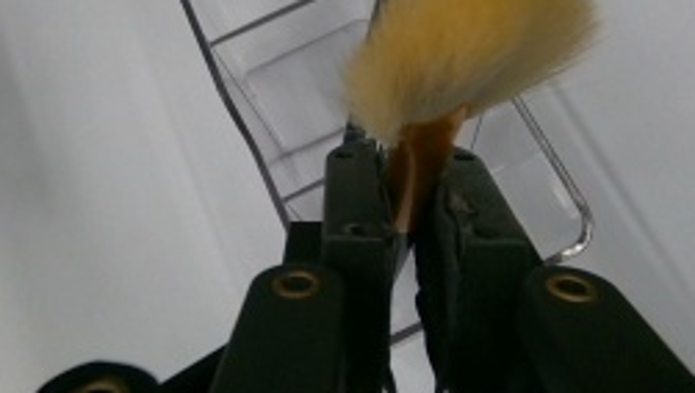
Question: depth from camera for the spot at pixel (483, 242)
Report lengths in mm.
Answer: Roughly 75 mm.

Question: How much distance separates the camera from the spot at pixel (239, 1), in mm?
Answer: Close to 264 mm.

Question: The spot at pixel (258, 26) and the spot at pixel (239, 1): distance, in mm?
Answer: Just about 18 mm.

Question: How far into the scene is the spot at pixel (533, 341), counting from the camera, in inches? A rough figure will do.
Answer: Depth: 3 in.

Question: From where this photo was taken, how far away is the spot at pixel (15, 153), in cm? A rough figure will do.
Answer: Depth: 26 cm.

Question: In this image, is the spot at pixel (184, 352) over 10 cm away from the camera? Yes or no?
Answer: yes

